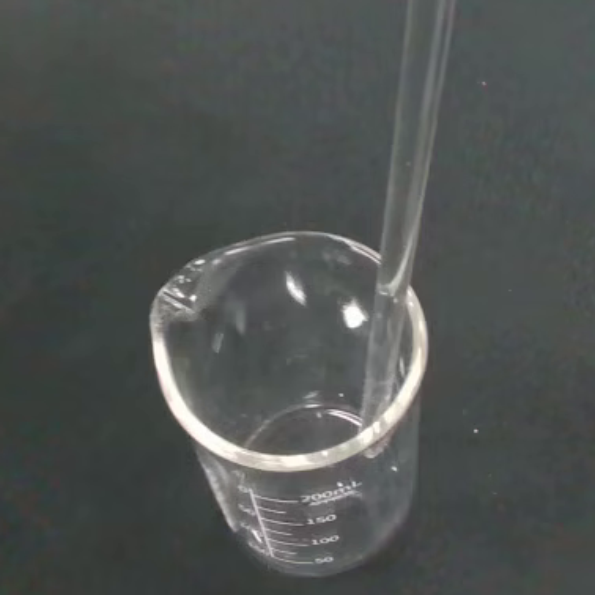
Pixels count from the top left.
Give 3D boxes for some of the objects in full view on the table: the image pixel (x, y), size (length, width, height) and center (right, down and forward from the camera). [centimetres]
- clear glass beaker: [260, 343]; [6.7, 6.4, 9.7]; [0.2, 3.8, 28.0] cm

